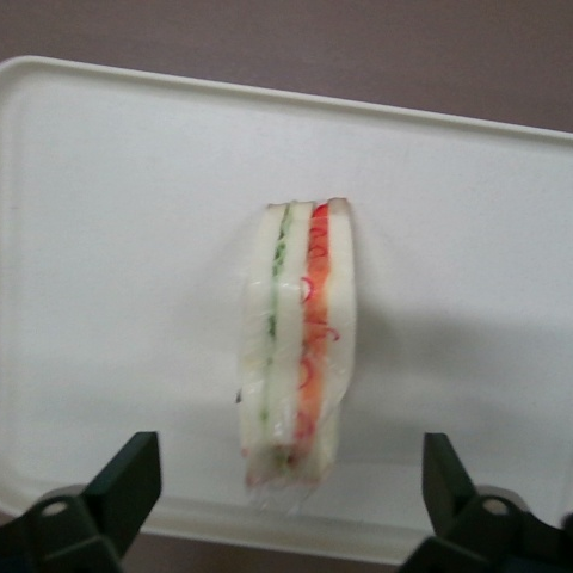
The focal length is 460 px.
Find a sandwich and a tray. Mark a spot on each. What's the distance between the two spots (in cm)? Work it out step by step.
Sandwich: at (300, 342), depth ≈ 20.4 cm
Tray: at (88, 215), depth ≈ 26.3 cm
Offset across the image ≈ 14.1 cm
Depth offset = 26.3 − 20.4 = 5.9 cm
Total distance = √(offset across the image² + depth offset²) = √(14.1² + 5.9²) = 15.3 cm
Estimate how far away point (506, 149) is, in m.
0.256
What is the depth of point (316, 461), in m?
0.205
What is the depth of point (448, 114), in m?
0.253
